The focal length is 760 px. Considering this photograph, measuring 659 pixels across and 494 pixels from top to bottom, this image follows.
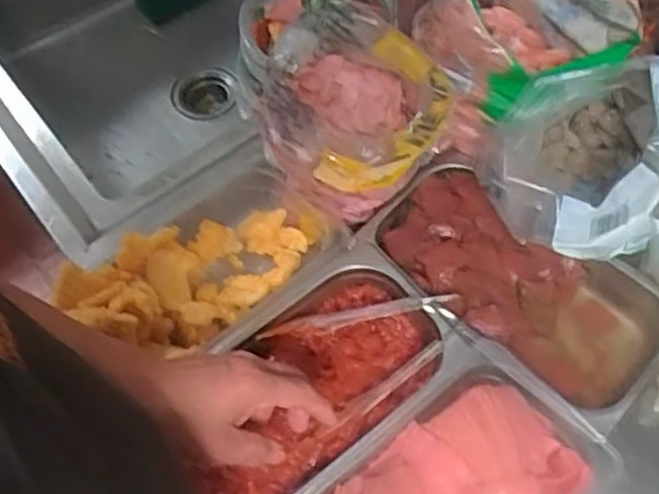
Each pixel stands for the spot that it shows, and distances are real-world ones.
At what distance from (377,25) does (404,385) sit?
354mm

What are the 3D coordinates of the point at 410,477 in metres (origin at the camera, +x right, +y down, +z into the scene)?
(0.070, 0.200, 0.654)

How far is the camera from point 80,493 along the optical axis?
325 mm

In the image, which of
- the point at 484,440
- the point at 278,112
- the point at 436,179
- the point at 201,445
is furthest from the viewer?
the point at 436,179

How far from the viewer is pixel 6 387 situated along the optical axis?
33.3 centimetres

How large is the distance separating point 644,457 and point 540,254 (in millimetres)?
225

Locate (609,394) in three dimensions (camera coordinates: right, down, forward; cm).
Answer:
(28.7, 15.1, 76.5)

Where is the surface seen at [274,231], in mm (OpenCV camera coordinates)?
(-61, -18, 851)

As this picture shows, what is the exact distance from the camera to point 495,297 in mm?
770

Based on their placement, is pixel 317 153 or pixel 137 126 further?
pixel 137 126

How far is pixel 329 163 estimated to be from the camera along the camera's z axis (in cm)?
71.5

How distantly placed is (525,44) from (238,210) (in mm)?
371

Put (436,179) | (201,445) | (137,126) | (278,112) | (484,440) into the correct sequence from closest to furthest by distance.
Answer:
(201,445)
(484,440)
(278,112)
(436,179)
(137,126)

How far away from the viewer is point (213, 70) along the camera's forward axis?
129.7 cm

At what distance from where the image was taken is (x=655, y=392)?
73.8 cm

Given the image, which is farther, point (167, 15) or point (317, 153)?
point (167, 15)

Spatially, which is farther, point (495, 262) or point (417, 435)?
point (495, 262)

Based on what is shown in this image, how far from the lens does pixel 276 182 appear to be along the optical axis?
838 mm

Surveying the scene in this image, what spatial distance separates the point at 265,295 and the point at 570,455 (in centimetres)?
34.3

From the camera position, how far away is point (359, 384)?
0.745 m

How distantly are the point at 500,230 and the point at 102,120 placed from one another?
0.753 m

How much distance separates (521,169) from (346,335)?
0.796 feet

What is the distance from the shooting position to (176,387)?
550 mm
